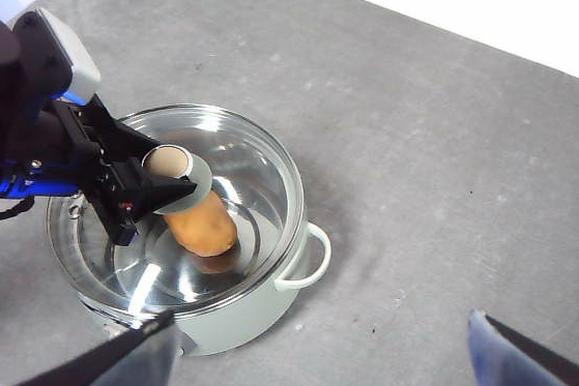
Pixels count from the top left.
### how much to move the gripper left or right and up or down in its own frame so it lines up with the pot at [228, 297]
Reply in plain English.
The in-plane displacement from the gripper axis to the pot at [228, 297] amounts to 8.4cm to the left and 13.0cm down.

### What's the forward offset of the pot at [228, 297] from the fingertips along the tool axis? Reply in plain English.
The approach-axis offset between the TCP and the pot is 24.6cm.

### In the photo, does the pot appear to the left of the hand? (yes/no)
Yes

